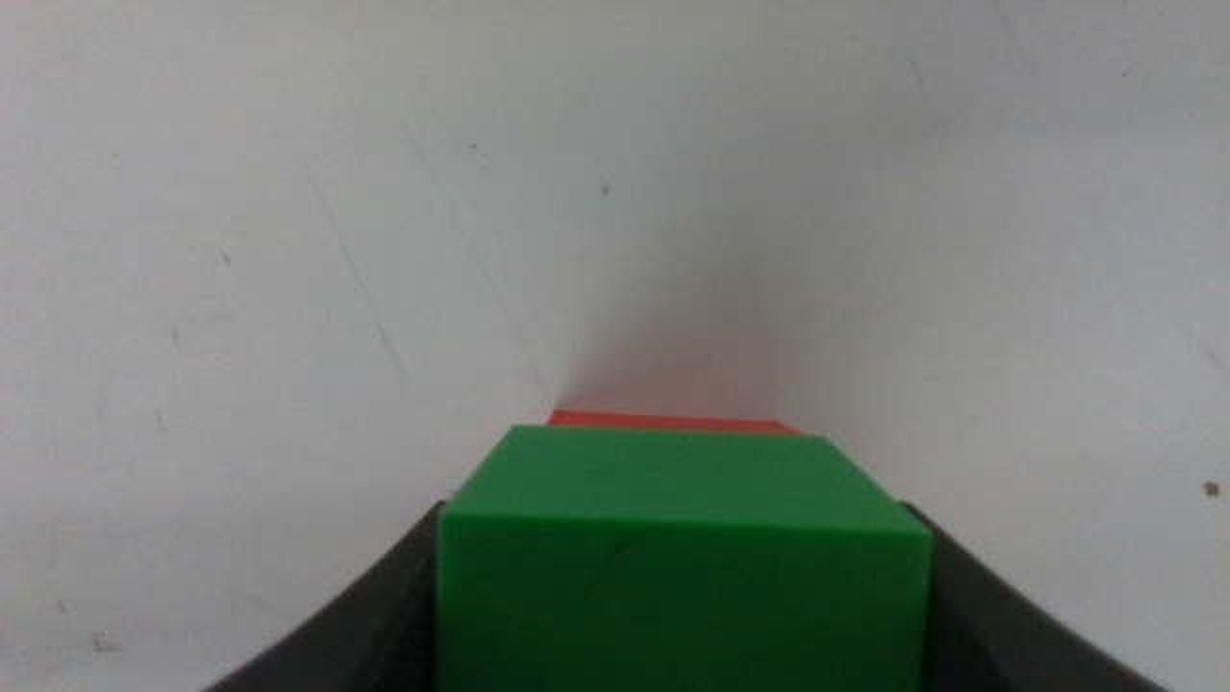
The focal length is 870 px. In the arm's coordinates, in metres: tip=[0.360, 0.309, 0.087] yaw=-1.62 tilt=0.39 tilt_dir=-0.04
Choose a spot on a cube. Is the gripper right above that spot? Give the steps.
Cube: at (685, 564)
Where the gripper would land: (663, 576)
Error right in the picture ≈ 0.001 m
Error up in the picture ≈ 0.007 m
Picture right, in the arm's axes = (cos(yaw), sin(yaw)) = (cos(-1.62), sin(-1.62)) = (-0.049, -0.999)
Picture up, in the arm's axes = (-sin(yaw), cos(yaw)) = (0.999, -0.049)
Move = error right × picture right + error up × picture up = 0.001 × (-0.049, -0.999) + 0.007 × (0.999, -0.049) = (0.007, -0.001) m
Target = tip + move = (0.360, 0.309) + (0.007, -0.001) = (0.367, 0.308) m
Distance to move = √(0.007² + (-0.001)²) = 0.007 m
Lined up (within 0.02 m)? 0.007 < 0.02, so yes
